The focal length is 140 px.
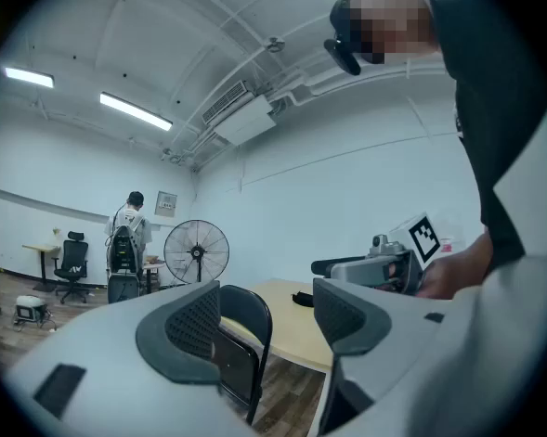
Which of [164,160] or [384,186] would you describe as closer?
[384,186]

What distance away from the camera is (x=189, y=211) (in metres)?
3.340

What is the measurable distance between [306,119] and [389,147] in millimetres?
1248

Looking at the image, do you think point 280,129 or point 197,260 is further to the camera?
point 280,129

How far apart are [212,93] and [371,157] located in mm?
2133

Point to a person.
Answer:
[136,199]

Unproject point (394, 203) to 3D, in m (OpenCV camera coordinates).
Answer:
(1.193, -0.143, 1.148)

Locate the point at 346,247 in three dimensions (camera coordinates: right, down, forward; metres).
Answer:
(0.762, 0.299, 1.358)

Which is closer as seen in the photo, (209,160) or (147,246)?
(147,246)

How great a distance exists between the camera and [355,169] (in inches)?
55.29

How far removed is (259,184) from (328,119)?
4.593 ft

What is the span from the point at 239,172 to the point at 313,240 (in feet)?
5.918

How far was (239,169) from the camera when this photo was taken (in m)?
2.487

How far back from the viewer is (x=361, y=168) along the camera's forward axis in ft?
4.470

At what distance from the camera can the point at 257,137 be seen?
7.869 ft

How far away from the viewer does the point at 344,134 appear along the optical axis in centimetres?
151.2

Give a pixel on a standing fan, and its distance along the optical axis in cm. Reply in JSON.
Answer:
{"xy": [197, 252], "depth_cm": 150.9}

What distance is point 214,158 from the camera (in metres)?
3.109

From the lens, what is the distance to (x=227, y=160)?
282.1 centimetres
